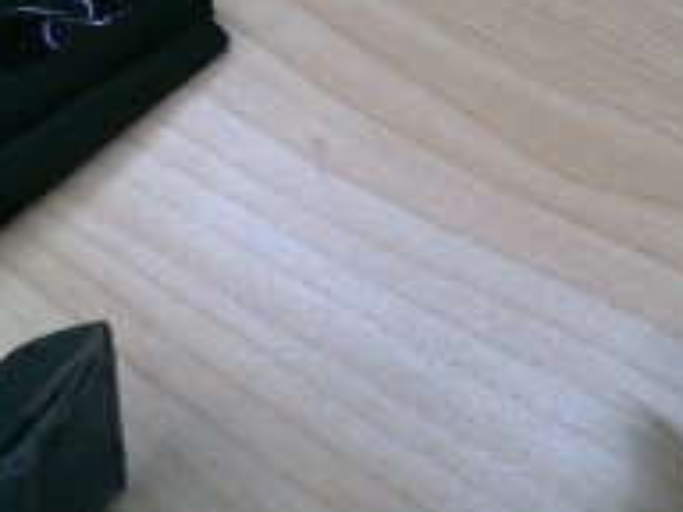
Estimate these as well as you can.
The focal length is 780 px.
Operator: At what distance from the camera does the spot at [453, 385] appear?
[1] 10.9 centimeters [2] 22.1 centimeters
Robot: [1] 10.9 centimeters
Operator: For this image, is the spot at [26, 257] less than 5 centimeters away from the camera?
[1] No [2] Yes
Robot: [1] No
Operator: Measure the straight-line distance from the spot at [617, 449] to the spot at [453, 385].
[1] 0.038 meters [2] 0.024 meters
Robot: [2] 0.024 meters
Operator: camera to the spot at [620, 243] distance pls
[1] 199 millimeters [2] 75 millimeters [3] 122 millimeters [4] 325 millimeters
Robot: [3] 122 millimeters
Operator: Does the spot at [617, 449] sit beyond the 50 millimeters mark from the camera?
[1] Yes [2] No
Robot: [1] Yes
